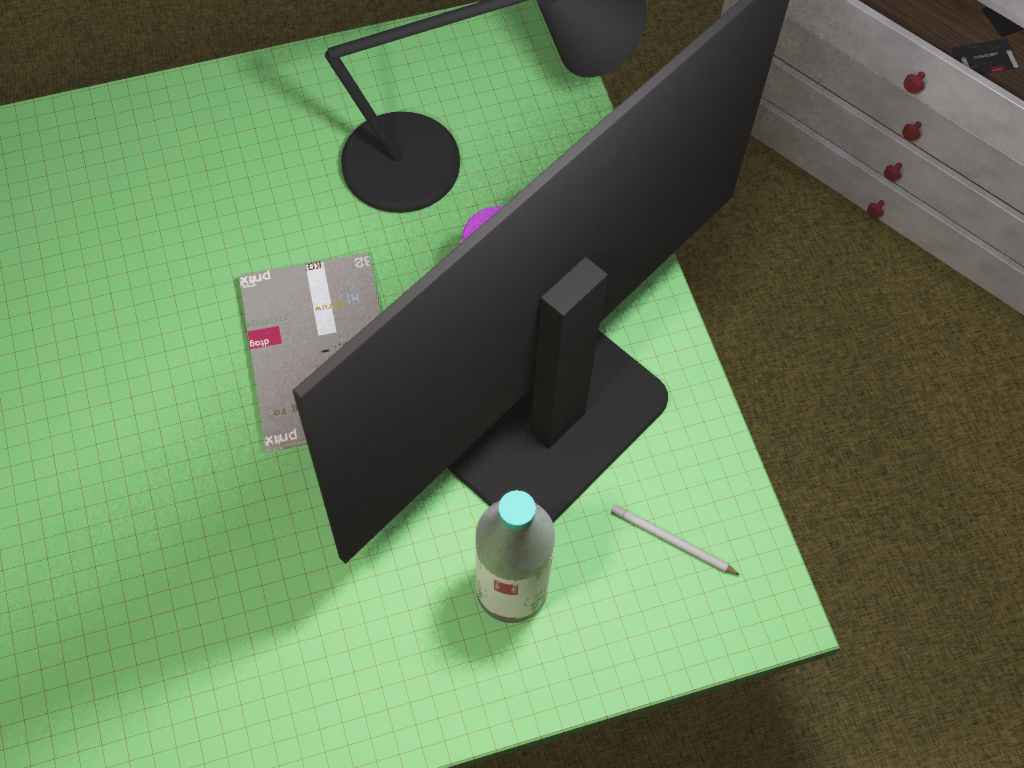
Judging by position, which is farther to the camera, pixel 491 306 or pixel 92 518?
pixel 92 518

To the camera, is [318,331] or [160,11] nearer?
[318,331]

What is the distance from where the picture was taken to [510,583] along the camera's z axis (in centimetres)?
117.3

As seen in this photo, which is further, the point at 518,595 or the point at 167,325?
the point at 167,325

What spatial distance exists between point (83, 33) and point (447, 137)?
49.38 inches

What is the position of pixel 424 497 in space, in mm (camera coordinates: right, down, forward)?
(-86, 112, 1334)

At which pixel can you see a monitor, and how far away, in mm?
(539, 307), 1133 mm

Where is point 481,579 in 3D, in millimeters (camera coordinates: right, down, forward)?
(-27, 175, 1212)

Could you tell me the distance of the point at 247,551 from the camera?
1305 mm

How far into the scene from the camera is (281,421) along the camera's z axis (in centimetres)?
135.3

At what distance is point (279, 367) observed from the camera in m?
1.381

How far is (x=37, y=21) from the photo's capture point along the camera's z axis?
2484 millimetres

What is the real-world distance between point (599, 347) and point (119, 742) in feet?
1.976

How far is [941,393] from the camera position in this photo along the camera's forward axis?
2178 mm

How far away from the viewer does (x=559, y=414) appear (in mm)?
1296

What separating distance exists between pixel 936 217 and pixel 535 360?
4.004ft

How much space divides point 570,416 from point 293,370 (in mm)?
289

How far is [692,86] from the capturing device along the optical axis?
1069 millimetres
